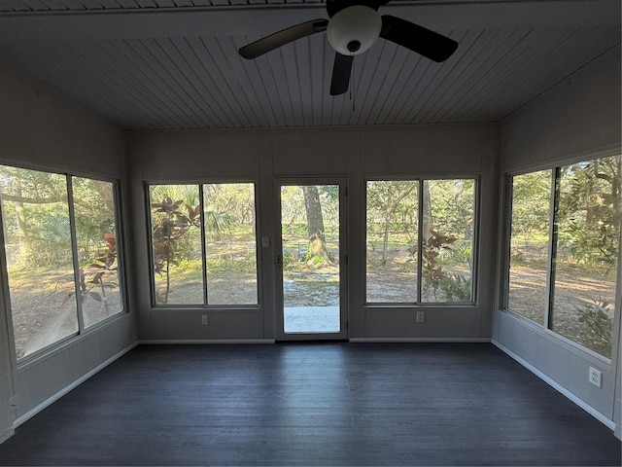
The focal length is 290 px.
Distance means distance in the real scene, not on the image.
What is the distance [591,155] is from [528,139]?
766mm

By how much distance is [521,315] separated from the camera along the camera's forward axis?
317 cm

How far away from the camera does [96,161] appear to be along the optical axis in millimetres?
3113

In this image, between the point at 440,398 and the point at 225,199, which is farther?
the point at 225,199

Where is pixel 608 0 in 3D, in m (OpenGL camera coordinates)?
(1.52, 1.19, -1.47)

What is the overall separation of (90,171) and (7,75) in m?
1.00

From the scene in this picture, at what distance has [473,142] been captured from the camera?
137 inches

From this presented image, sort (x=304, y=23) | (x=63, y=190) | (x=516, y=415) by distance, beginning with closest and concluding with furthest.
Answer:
(x=304, y=23), (x=516, y=415), (x=63, y=190)

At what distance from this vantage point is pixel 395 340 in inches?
144

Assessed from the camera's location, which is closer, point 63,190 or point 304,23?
point 304,23

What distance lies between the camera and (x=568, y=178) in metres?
2.59

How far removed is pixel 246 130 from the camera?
3.55 metres

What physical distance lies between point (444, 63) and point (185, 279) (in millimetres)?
3570

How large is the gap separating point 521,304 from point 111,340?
4.59 meters

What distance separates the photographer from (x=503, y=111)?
3133 mm

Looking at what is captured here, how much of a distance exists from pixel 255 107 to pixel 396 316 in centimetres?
294

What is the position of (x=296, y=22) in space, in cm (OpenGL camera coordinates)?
(-8, 121, -166)

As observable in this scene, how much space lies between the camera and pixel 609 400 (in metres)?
2.15

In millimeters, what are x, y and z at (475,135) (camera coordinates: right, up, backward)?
(1978, 1173, -3473)

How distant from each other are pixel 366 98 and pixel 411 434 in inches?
111

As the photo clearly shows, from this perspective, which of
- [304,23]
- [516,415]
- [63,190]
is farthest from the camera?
[63,190]

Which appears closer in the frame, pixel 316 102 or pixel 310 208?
pixel 316 102

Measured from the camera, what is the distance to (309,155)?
11.7 ft
